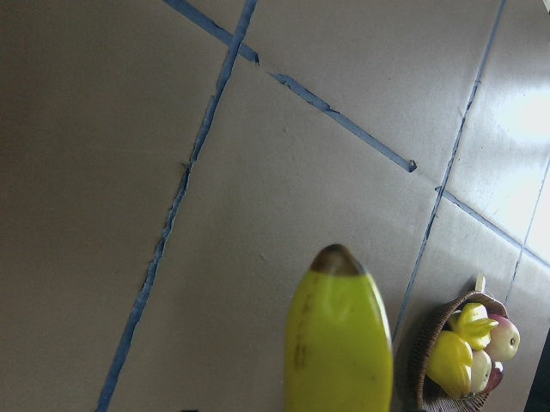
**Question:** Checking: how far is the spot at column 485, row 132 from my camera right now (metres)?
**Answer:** 0.65 m

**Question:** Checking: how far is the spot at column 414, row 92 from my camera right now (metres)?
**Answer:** 0.50 m

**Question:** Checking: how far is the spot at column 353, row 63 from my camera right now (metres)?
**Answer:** 0.42 m

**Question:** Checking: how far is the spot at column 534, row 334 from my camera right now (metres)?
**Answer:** 1.03 m

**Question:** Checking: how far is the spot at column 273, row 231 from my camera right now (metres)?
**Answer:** 0.39 m

